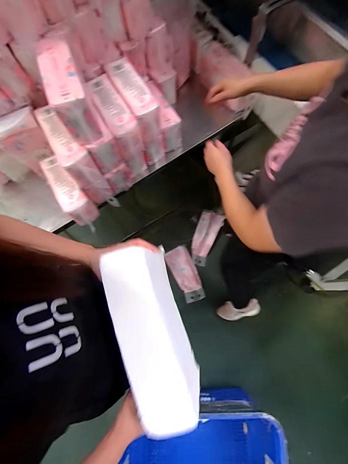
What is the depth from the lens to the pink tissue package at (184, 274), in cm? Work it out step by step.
Opposite edges: (173, 248), (199, 300)
Real size across the line of sight ≈ 36.7 cm
Apparent size = √((199 - 173)² + (300 - 248)²) = 58 px
Focal length ≈ 210 px
Distance = focal length · real size / apparent size = 210 · 36.7 / 58 = 132.9 cm
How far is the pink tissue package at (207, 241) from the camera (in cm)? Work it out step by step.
Opposite edges: (217, 213), (194, 263)
Real size across the line of sight ≈ 37.0 cm
Apparent size = √((217 - 194)² + (263 - 213)²) = 55 px
Distance = focal length · real size / apparent size = 210 · 37.0 / 55 = 141.3 cm
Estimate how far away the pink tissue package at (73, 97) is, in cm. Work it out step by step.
Opposite edges: (44, 38), (88, 144)
Real size across the line of sight ≈ 31.8 cm
Apparent size = √((88 - 44)² + (144 - 38)²) = 115 px
Distance = focal length · real size / apparent size = 210 · 31.8 / 115 = 58.1 cm
